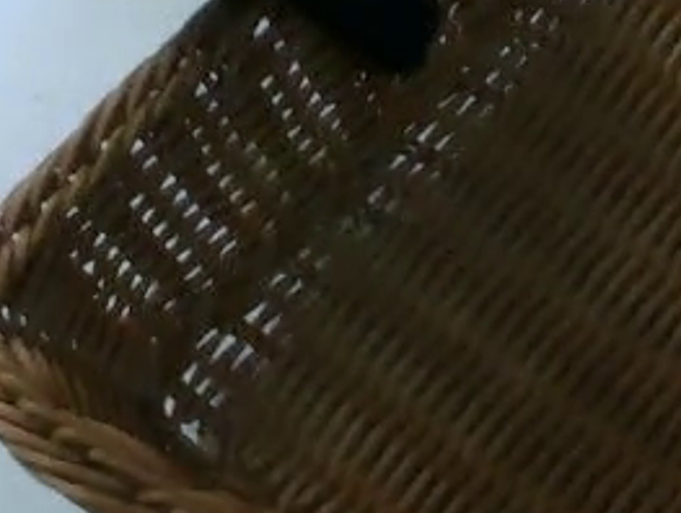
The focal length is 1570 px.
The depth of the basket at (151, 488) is 0.312 meters.
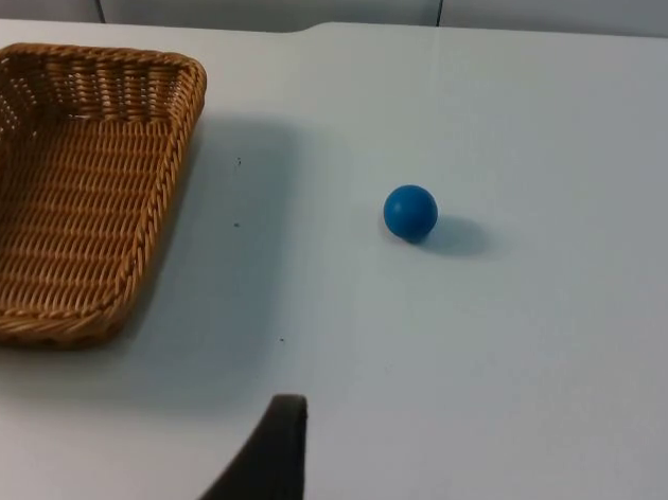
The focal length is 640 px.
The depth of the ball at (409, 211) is 0.483 meters.
